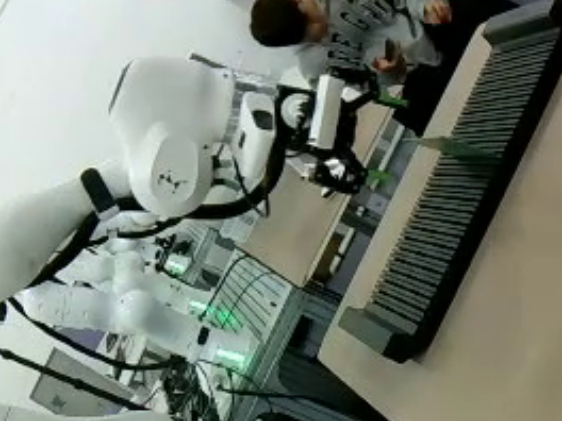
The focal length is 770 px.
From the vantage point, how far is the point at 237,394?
1.987 meters

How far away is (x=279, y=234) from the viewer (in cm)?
238.9

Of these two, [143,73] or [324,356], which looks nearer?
[143,73]

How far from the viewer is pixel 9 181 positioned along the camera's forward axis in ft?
16.978

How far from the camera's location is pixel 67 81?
522.2 centimetres

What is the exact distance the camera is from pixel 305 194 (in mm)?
2314

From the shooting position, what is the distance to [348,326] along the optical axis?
0.983 m

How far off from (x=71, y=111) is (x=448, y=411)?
4869 mm

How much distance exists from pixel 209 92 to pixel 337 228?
1.172 m

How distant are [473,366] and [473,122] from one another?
37.0 cm

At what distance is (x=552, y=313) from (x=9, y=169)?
5.011 m

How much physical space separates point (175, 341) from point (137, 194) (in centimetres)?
121.6

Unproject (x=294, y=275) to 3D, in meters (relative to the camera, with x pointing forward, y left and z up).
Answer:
(2.083, -0.037, -0.176)

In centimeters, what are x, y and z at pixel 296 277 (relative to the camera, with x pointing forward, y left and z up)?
(204.7, -4.2, -17.9)

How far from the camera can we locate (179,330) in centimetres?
201.2

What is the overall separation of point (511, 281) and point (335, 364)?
1.255 feet

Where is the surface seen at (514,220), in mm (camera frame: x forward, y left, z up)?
(814, -255, -6)

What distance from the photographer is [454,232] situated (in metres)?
0.879

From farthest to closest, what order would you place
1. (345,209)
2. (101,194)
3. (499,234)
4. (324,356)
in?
(345,209) → (324,356) → (101,194) → (499,234)

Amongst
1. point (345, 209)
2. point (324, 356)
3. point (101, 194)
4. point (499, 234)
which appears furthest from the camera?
point (345, 209)

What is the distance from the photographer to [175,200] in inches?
33.35

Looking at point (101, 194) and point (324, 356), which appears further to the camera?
point (324, 356)

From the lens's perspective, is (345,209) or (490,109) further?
(345,209)
